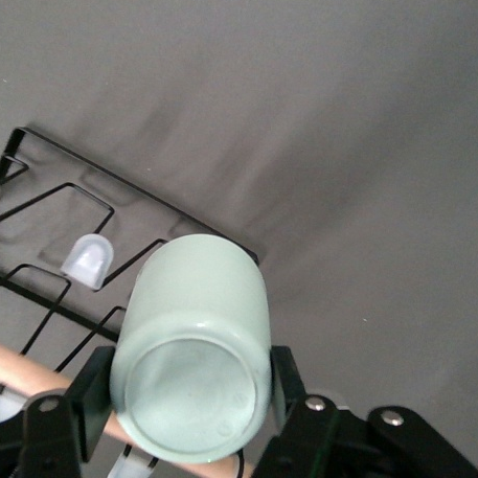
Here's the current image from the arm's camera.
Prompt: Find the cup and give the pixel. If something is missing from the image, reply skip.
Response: x=198, y=341

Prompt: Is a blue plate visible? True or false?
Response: False

